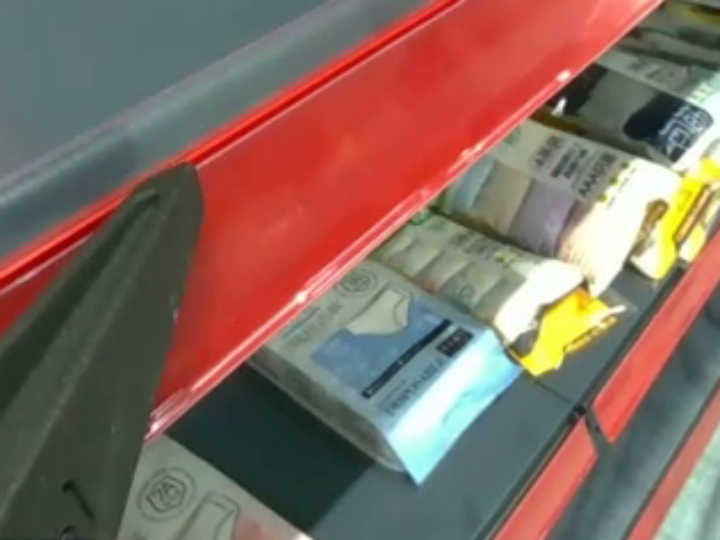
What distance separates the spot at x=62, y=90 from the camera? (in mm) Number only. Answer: 156
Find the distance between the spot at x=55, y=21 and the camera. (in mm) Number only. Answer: 175
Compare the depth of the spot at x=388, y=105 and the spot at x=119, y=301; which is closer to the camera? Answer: spot at x=119, y=301
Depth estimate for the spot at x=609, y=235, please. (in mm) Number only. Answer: 627
